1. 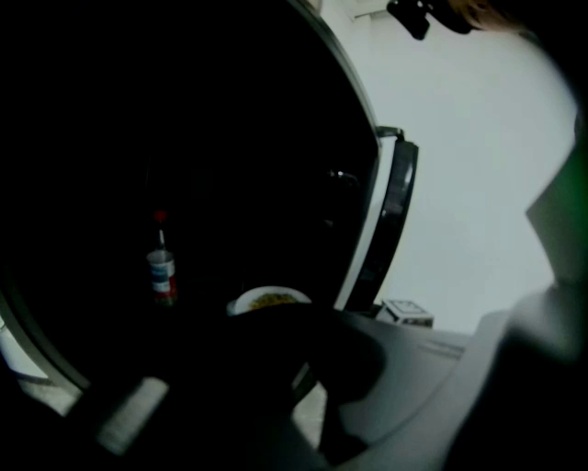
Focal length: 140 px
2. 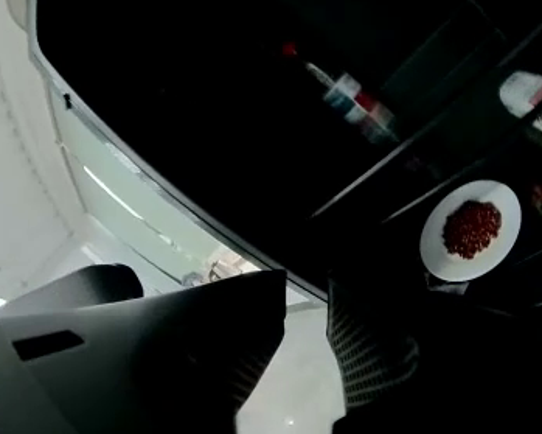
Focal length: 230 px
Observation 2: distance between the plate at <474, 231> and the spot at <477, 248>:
26 mm
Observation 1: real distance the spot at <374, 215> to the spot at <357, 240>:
53 mm
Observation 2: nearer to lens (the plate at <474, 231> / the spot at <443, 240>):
The plate at <474, 231>
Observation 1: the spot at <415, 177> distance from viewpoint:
183 mm
